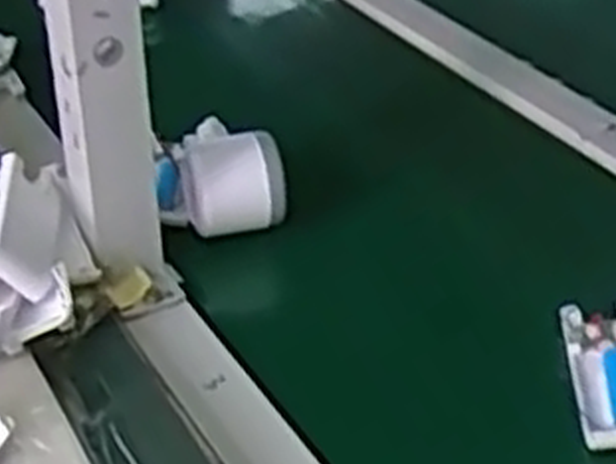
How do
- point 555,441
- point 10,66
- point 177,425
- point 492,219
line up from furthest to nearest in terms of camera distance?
point 492,219
point 10,66
point 555,441
point 177,425

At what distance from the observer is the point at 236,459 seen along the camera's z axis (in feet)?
1.926

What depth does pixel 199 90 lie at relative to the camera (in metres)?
1.152

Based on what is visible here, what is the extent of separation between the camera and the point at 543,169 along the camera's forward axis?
956 millimetres

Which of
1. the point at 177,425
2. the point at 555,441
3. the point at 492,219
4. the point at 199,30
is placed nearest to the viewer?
the point at 177,425

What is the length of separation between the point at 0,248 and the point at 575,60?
36.70 inches

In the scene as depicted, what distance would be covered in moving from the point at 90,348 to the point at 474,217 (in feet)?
1.394

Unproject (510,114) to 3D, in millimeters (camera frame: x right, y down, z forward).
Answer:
(149, -87, 919)

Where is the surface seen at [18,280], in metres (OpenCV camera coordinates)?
(-0.148, 0.025, 0.632)

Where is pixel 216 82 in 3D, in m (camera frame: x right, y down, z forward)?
(-0.086, -0.142, 1.169)

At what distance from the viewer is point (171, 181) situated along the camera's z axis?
2.609 ft

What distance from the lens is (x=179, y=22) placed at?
3.556ft

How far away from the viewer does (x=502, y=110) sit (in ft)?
3.019

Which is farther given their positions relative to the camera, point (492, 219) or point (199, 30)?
point (199, 30)

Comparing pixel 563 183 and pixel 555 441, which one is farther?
pixel 563 183

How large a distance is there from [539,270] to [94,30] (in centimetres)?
50.4

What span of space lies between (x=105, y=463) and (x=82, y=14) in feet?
0.721

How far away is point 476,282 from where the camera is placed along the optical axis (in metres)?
1.025

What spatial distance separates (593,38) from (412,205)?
20.30 inches

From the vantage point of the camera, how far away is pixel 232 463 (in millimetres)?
585

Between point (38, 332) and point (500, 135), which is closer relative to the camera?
point (38, 332)

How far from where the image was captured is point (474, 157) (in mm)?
960

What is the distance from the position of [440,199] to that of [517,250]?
0.245 feet
